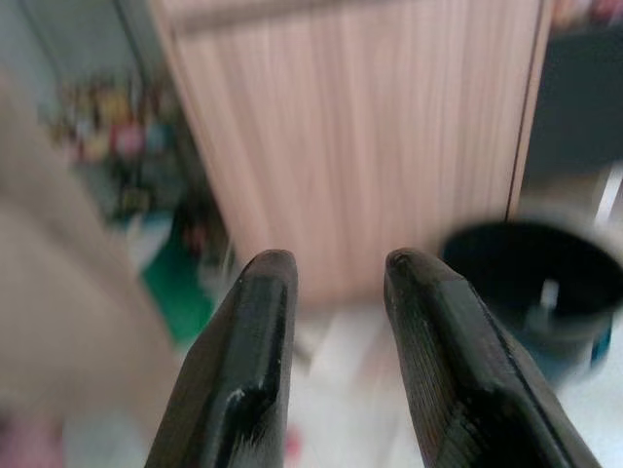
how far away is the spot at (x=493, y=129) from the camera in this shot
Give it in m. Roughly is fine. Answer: Roughly 0.73 meters from the viewpoint.
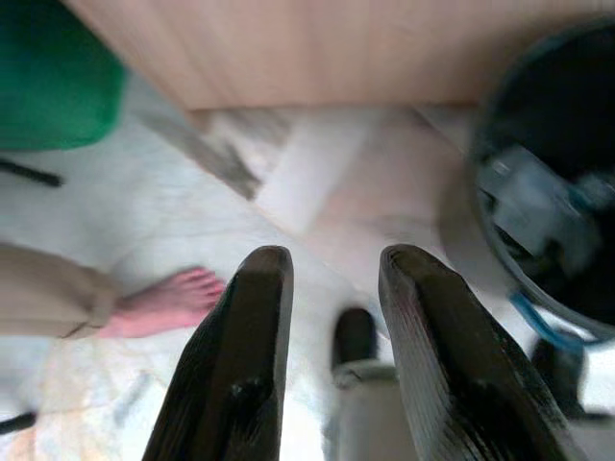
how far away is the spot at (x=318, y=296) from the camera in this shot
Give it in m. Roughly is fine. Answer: Roughly 0.63 meters from the viewpoint.
